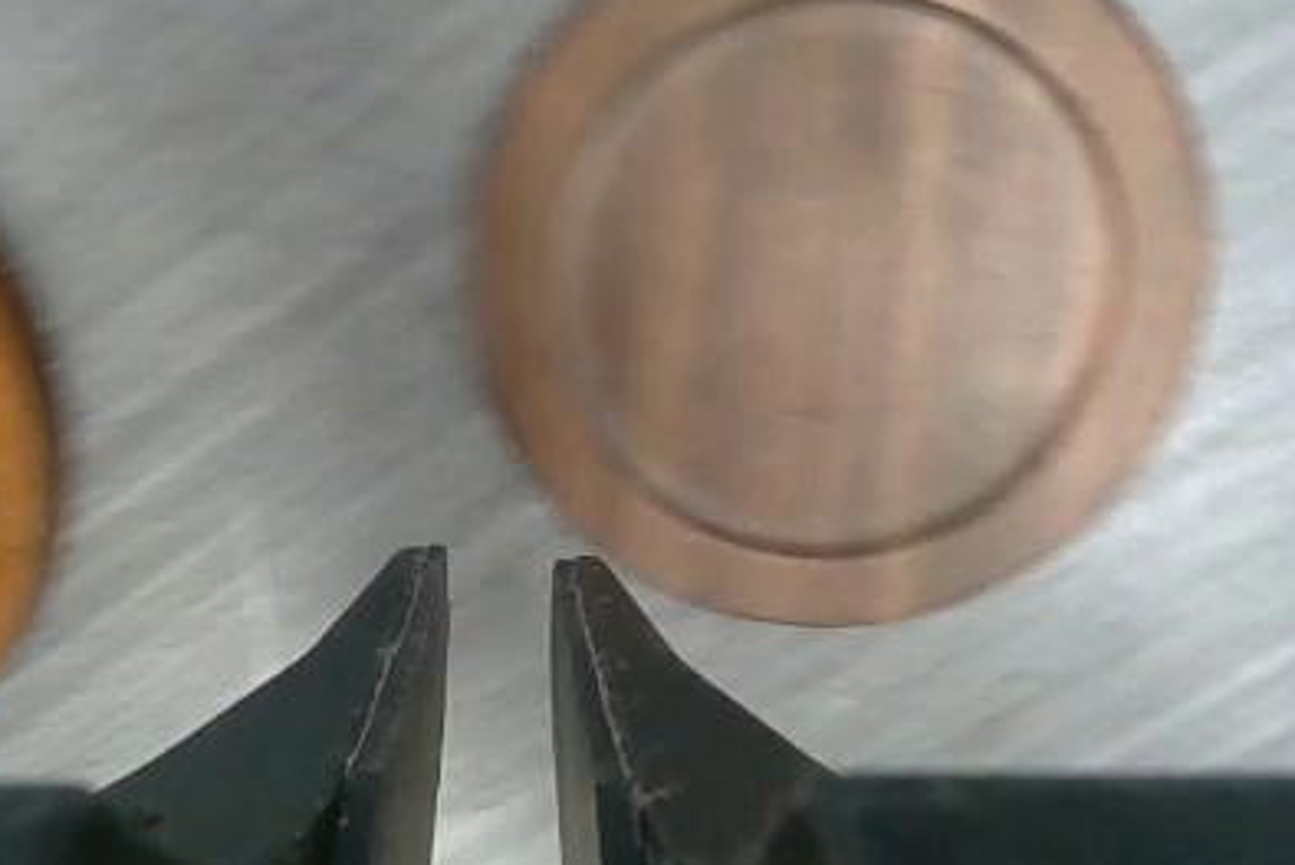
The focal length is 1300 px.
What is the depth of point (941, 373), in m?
0.165
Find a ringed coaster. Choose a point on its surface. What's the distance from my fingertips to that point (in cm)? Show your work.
Where the fingertips would meet: at (496, 580), depth ≈ 14.9 cm
Ringed coaster: at (849, 198), depth ≈ 16.1 cm
Forward = object depth − fingertip depth = 16.1 − 14.9 = 1.2 cm
Right of the fingertips ≈ 4.4 cm
Down from the fingertips ≈ -4.6 cm
Total distance = √(forward² + right² + down²) = √(1.2² + 4.4² + (-4.6)²) = 6.5 cm
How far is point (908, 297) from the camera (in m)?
0.163
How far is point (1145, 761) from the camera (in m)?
0.176
